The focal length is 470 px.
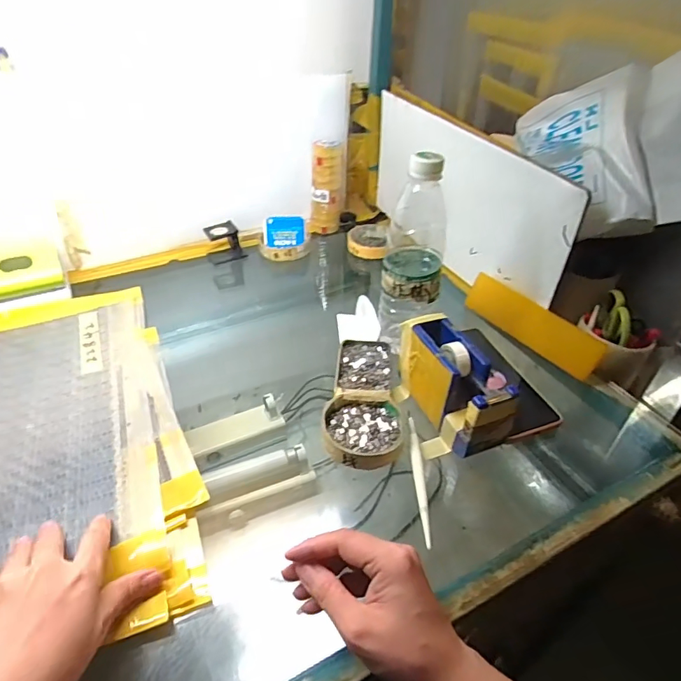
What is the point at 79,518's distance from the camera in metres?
0.39

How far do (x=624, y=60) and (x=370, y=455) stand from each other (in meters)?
0.56

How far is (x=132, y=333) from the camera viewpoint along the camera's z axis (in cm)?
56.7

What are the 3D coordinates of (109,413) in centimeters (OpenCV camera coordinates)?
(-23.3, 7.4, 47.2)

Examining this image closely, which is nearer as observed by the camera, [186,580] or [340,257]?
[186,580]

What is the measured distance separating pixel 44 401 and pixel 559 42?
0.79m

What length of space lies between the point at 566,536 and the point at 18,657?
0.39 metres

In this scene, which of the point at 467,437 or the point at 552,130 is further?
the point at 552,130

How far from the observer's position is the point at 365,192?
87.6 cm

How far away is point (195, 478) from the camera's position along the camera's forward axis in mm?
412

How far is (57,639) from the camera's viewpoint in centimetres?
26.5

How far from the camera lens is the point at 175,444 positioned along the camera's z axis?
0.45 metres

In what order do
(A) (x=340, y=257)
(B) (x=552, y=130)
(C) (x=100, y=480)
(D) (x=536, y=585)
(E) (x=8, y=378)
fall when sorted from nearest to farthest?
1. (C) (x=100, y=480)
2. (E) (x=8, y=378)
3. (B) (x=552, y=130)
4. (A) (x=340, y=257)
5. (D) (x=536, y=585)

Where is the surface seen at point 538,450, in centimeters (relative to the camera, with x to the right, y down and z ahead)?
(28.5, 15.9, 67.4)

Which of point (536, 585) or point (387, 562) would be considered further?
point (536, 585)

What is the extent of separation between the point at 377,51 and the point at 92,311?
0.58 m

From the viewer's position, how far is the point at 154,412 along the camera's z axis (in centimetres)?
47.6

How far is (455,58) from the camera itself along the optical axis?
853mm

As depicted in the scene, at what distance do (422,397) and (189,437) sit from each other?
33.6 cm

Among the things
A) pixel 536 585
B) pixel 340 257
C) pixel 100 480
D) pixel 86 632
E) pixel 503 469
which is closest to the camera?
pixel 86 632

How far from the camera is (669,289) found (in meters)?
0.56

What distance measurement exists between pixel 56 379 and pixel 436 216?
1.463ft

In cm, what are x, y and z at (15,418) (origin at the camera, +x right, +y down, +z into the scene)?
(-32.7, 7.9, 47.1)
